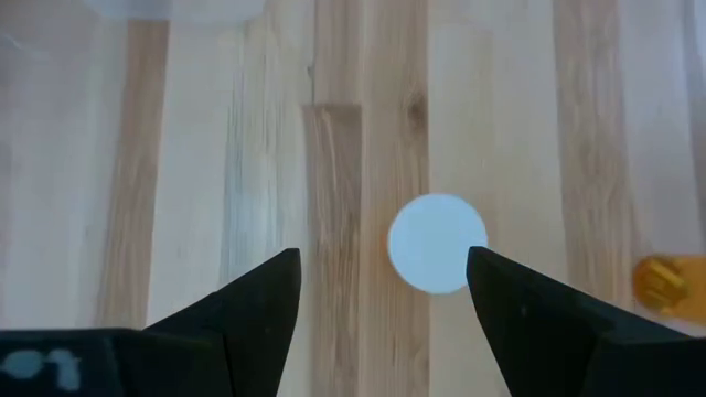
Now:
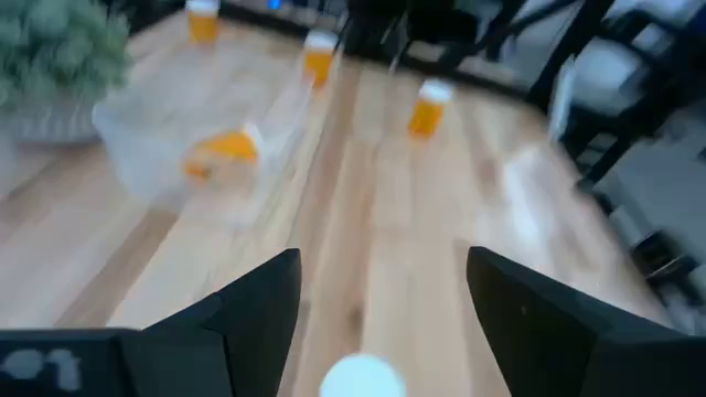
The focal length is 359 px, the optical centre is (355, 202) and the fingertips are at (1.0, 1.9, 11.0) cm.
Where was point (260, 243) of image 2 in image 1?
[281, 33]
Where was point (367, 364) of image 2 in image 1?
[442, 202]
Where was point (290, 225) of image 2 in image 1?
[312, 6]
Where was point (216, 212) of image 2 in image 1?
[210, 7]
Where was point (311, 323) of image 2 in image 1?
[365, 131]
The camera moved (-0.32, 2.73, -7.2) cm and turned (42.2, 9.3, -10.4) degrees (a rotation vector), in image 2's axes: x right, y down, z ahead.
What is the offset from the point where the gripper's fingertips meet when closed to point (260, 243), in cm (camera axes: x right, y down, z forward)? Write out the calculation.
Same point in image 1: (281, 33)
Lens distortion: small
With the camera's turn undone = (281, 33) rotated by (-42.2, -9.3, 10.4) degrees = (230, 294)
Shift in y = 294 - 243 = 51 px
Pixels from centre = 294 - 202 = 92 px
Depth = (focal length * move down - pixels from centre * move ahead) / shift = (359 * 2.73 - 92 * (-7.2)) / 51 = (980.07 - (-662.4)) / 51 = 1642.47 / 51 = 32.2 cm
Right of the camera = (x - centre x) * depth / focal length = (260 - 355) * 32.2 / 359 = -8.5 cm
Down from the camera = (y - centre y) * depth / focal length = (243 - 202) * 32.2 / 359 = 3.7 cm
From the fingertips = (right, down, depth) - fingertips = (-8.5, 3.7, 32.2) - (1.0, 1.9, 11.0) = (-9.5, 1.8, 21.2) cm
Would the fingertips close on that exact spot? no
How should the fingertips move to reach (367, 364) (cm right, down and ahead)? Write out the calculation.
Same point in image 1: (442, 202)
Lens distortion: small
With the camera's turn undone = (442, 202) rotated by (-42.2, -9.3, 10.4) degrees = (367, 539)
Shift in y = 539 - 364 = 175 px
Pixels from centre = 539 - 202 = 337 px
Depth = (focal length * move down - pixels from centre * move ahead) / shift = (359 * 2.73 - 337 * (-7.2)) / 175 = (980.07 - (-2426.4)) / 175 = 3406.47 / 175 = 19.5 cm
Right of the camera = (x - centre x) * depth / focal length = (367 - 355) * 19.5 / 359 = 0.7 cm
Down from the camera = (y - centre y) * depth / focal length = (364 - 202) * 19.5 / 359 = 8.8 cm
From the fingertips = (right, down, depth) - fingertips = (0.7, 8.8, 19.5) - (1.0, 1.9, 11.0) = (-0.3, 6.9, 8.5) cm
Would the fingertips close on that exact spot? no
